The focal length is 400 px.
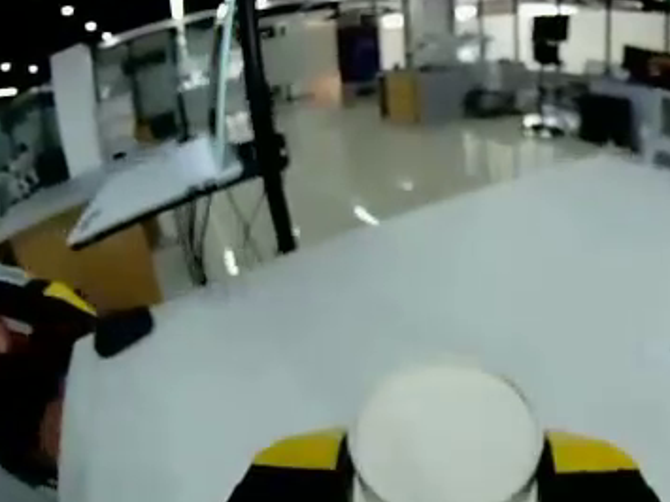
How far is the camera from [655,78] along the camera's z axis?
1.509 metres

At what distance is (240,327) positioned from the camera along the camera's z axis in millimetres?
470

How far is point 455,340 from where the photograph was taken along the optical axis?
376 millimetres

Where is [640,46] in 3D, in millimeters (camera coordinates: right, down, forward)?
(3630, -2703, 3467)

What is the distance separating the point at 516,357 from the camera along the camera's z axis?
1.099 ft

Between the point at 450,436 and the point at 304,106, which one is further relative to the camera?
the point at 304,106

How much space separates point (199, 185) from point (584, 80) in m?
4.975

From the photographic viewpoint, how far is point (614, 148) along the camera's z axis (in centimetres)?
332.9

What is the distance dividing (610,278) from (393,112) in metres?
5.062

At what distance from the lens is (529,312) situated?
388mm

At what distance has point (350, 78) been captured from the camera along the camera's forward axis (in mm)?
5543

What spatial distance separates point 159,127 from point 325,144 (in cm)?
272.4

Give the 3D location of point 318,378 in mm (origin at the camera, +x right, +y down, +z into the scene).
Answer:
(-20, 120, 371)

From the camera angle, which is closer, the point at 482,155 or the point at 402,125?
the point at 482,155

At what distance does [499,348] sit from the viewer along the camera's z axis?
1.153 ft

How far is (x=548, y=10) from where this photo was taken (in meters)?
4.150

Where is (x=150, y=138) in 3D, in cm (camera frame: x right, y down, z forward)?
(-288.7, -163.9, 546.6)

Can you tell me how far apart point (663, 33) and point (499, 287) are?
211.23 inches

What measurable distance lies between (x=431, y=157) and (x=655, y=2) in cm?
367.6

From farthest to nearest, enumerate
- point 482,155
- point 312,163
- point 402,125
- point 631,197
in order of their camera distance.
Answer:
point 402,125 > point 312,163 > point 482,155 > point 631,197

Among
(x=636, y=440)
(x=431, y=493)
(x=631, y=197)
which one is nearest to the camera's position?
(x=431, y=493)

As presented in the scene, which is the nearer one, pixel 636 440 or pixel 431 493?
pixel 431 493

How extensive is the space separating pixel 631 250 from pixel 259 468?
0.563 metres
